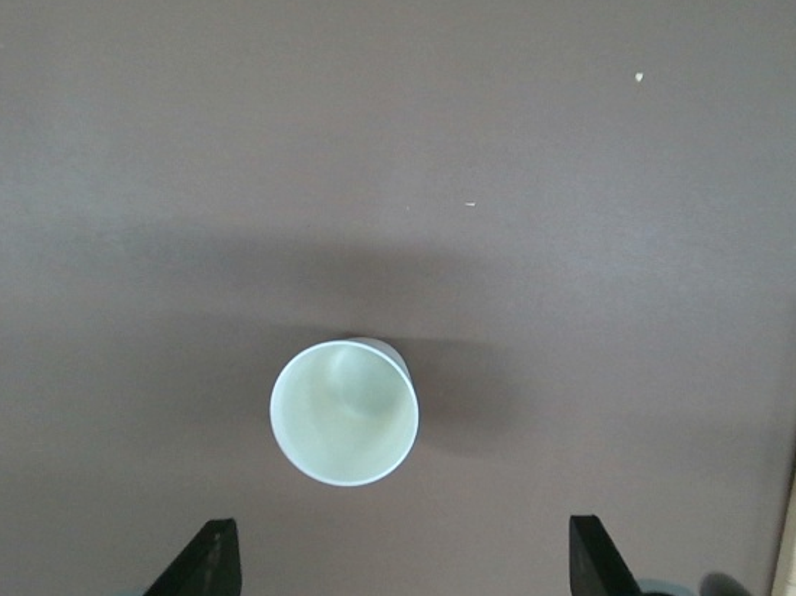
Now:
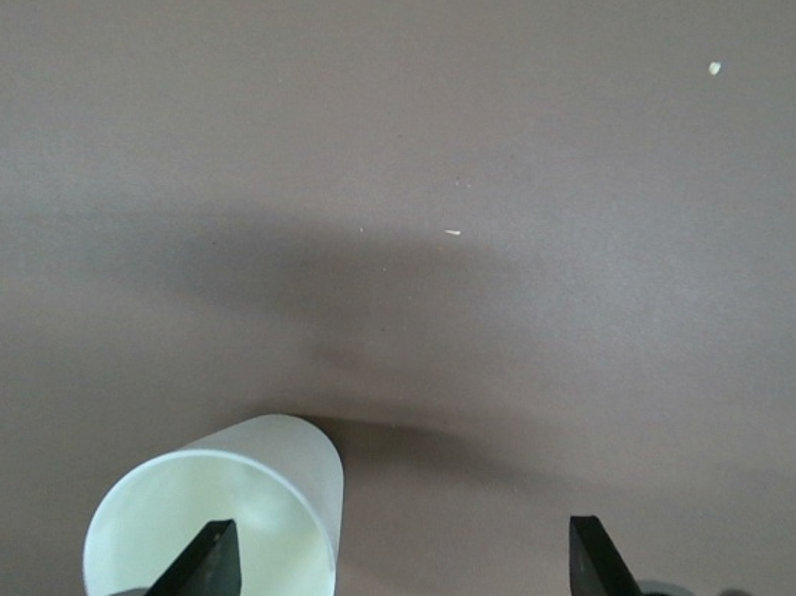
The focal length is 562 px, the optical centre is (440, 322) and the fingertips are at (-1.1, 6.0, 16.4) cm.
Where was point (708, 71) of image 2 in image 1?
[635, 79]
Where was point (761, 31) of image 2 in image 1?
[669, 47]
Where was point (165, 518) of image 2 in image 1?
[304, 399]
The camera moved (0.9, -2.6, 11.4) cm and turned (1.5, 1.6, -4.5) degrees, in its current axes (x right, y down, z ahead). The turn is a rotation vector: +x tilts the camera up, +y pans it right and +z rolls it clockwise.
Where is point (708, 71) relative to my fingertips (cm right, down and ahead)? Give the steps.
In image 1: (635, 79)
Lens distortion: small
Without the rotation = (635, 79) rotated by (-1.5, -1.6, 4.5) degrees = (633, 114)
Shift in x = 633 - 708 = -75 px
Pixels from centre = 633 - 440 = 193 px
Depth = (focal length · move right - pixels from centre · move ahead) / shift = (562 · 0.9 - 193 · 11.4) / (-75) = (505.8 - 2200.2) / (-75) = -1694.4 / (-75) = 22.6 cm
Right of the camera ≈ 10.9 cm
Down from the camera ≈ -10.2 cm
Offset = (right, down, depth) - fingertips = (10.9, -10.2, 22.6) - (-1.1, 6.0, 16.4) = (12.0, -16.2, 6.2) cm
Would closing now pinch that exact spot? no
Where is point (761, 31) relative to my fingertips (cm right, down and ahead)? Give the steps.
In image 1: (669, 47)
Lens distortion: small
Without the rotation = (669, 47) rotated by (-1.5, -1.6, 4.5) degrees = (668, 86)
Shift in x = 668 - 761 = -93 px
Pixels from centre = 668 - 440 = 228 px
Depth = (focal length · move right - pixels from centre · move ahead) / shift = (562 · 0.9 - 228 · 11.4) / (-93) = (505.8 - 2599.2) / (-93) = -2093.4 / (-93) = 22.5 cm
Right of the camera ≈ 13.0 cm
Down from the camera ≈ -11.8 cm
Offset = (right, down, depth) - fingertips = (13.0, -11.8, 22.5) - (-1.1, 6.0, 16.4) = (14.1, -17.8, 6.1) cm
Would closing now pinch that exact spot? no
